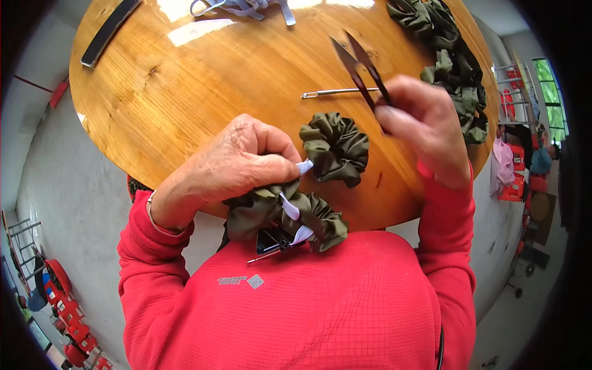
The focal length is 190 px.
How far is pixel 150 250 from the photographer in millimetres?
176

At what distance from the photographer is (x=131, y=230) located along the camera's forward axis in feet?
0.560

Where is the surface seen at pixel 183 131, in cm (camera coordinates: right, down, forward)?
(-12.4, -6.4, 20.5)

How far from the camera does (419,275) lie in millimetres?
163

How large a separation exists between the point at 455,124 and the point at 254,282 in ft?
0.755

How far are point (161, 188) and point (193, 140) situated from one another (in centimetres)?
7.9

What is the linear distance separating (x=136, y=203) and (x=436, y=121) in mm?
319

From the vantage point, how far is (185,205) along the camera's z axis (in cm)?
15.5

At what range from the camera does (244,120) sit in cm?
14.7

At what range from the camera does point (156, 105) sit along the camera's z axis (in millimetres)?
195

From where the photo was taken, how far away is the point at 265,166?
14.2 centimetres

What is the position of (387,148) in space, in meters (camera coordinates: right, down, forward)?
(0.145, -0.049, 0.234)

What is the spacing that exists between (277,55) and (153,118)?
18.2 centimetres

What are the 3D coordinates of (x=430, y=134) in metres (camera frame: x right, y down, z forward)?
(0.120, -0.041, 0.117)

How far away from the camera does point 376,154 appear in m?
0.235

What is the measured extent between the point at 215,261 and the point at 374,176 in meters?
0.230

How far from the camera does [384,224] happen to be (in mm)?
244
